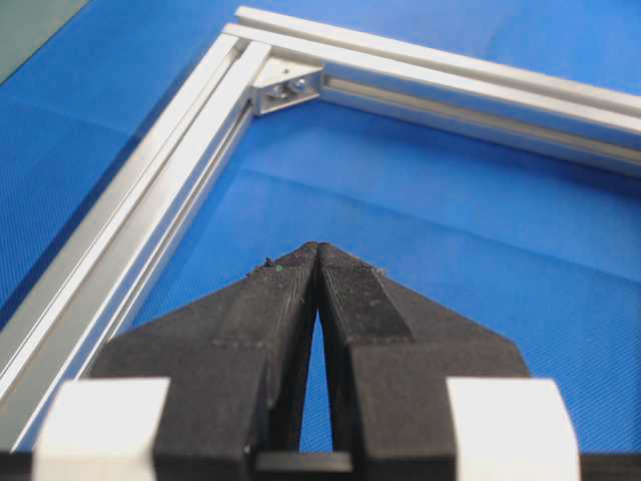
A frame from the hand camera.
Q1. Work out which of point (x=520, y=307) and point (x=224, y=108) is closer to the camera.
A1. Point (x=520, y=307)

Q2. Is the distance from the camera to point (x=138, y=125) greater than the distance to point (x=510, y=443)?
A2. Yes

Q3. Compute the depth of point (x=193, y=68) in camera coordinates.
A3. 14.8 in

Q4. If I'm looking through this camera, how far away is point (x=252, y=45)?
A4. 14.0 in

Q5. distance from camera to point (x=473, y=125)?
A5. 13.3 in

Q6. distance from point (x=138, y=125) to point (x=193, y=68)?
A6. 2.3 in

